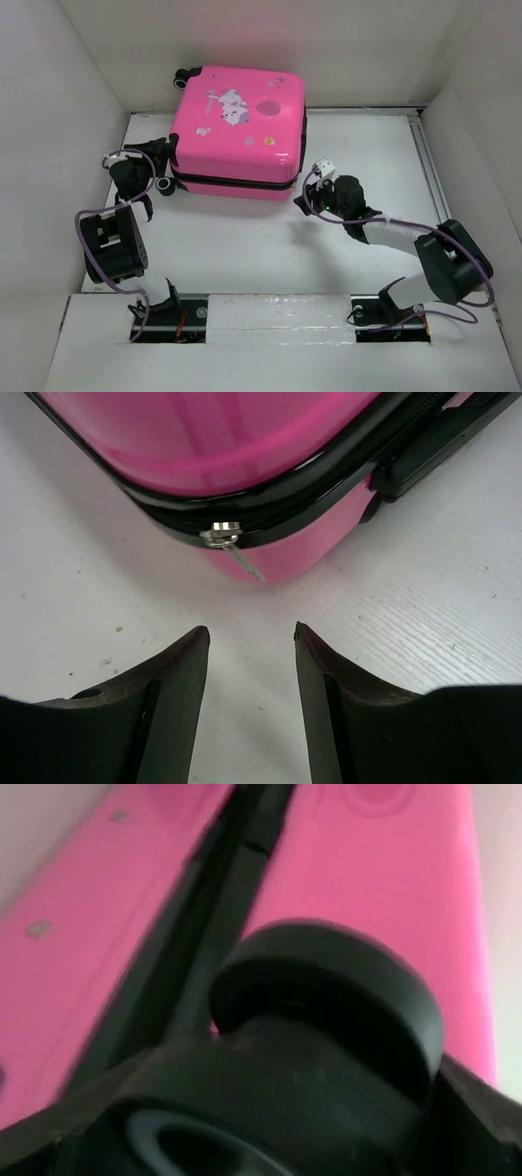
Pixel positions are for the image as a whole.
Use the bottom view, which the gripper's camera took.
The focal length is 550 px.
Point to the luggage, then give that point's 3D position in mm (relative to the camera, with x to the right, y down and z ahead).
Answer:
(388, 867), at (57, -49, 238)

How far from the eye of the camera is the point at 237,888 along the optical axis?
9.53 inches

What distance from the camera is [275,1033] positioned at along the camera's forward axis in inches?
4.17

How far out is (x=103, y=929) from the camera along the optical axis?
23.8 centimetres

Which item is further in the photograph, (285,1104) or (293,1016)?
(293,1016)

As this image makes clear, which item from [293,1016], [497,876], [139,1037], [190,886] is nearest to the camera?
[293,1016]

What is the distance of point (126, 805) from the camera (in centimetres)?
32.9

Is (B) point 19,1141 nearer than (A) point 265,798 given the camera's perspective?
Yes

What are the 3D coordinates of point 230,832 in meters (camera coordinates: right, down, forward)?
(-0.015, -0.073, 0.275)

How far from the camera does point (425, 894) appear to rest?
0.22 meters

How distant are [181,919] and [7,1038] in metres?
0.08

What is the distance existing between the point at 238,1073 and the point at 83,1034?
115 mm

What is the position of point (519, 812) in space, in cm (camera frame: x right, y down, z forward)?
(21.4, -14.0, 43.4)

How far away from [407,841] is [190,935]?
11.1cm

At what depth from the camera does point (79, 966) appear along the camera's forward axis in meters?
0.22

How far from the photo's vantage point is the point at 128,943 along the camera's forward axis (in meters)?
0.23

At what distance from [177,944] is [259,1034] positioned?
0.399 ft

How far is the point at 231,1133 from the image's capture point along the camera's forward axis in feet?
0.29
